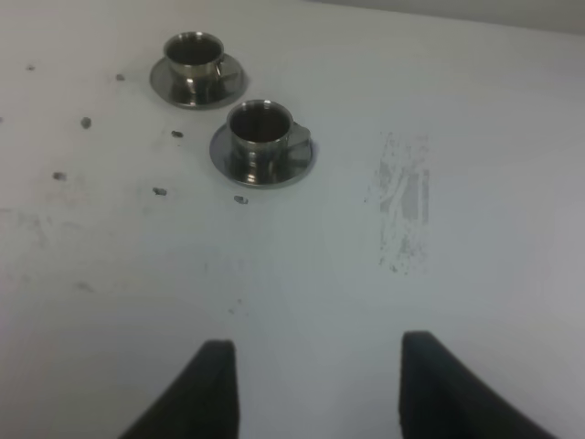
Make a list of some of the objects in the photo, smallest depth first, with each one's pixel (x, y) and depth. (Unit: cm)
1. metal cup: [260, 130], 49.3 cm
2. metal saucer: [297, 160], 50.0 cm
3. metal cup: [194, 59], 56.0 cm
4. metal saucer: [230, 86], 56.6 cm

